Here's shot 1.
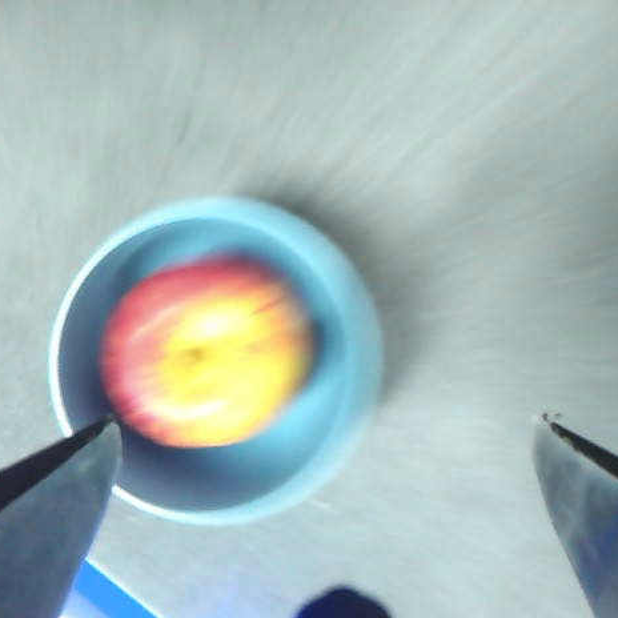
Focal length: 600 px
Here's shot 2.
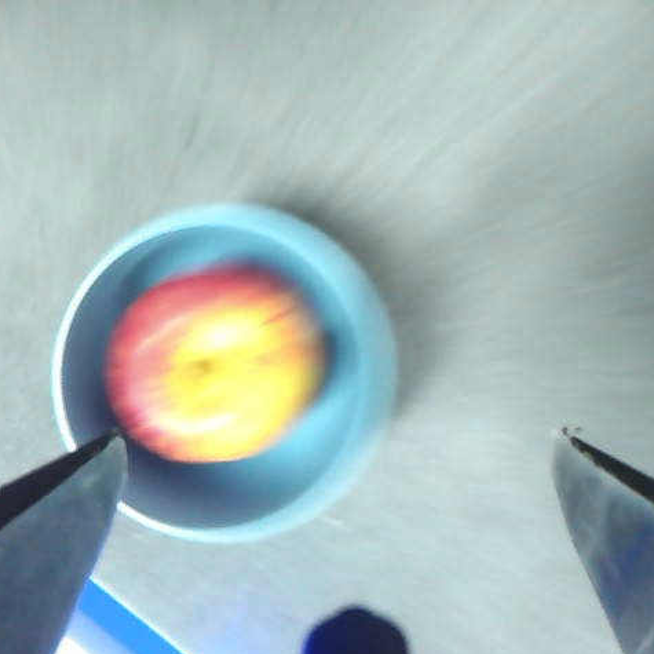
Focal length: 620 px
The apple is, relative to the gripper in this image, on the left.
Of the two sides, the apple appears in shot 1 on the left.
